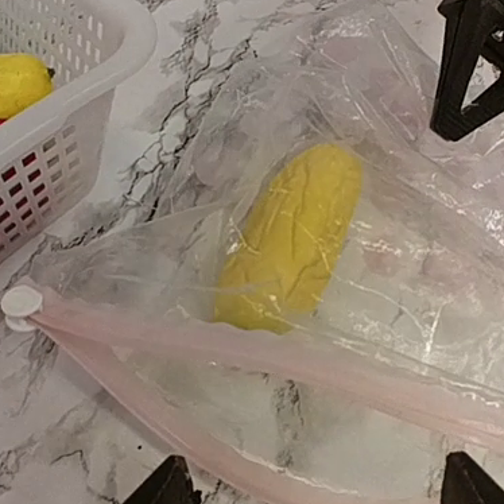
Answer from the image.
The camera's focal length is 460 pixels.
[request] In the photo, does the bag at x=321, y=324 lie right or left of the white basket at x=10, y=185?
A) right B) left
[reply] A
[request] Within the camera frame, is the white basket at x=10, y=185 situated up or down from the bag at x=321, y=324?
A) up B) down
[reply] A
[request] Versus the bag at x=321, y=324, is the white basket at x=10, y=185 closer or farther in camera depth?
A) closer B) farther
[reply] A
